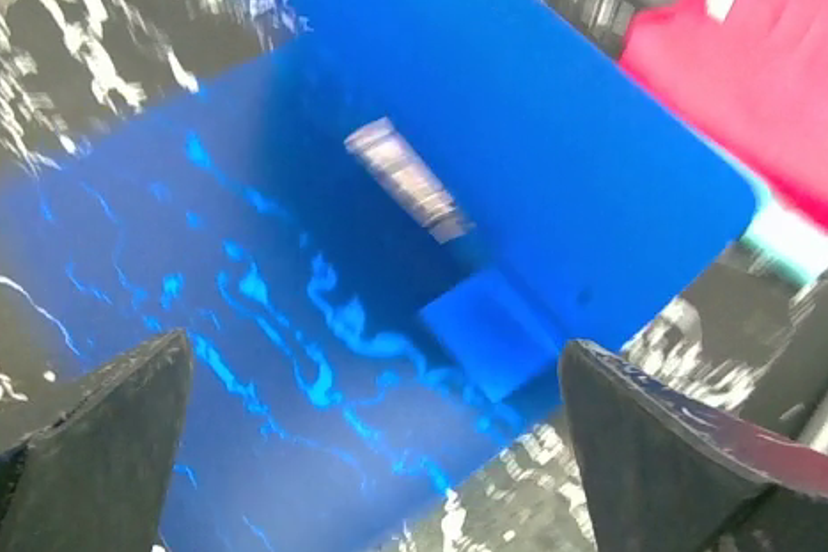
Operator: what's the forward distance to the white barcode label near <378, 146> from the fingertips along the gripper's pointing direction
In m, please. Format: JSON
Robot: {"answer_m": 0.286}
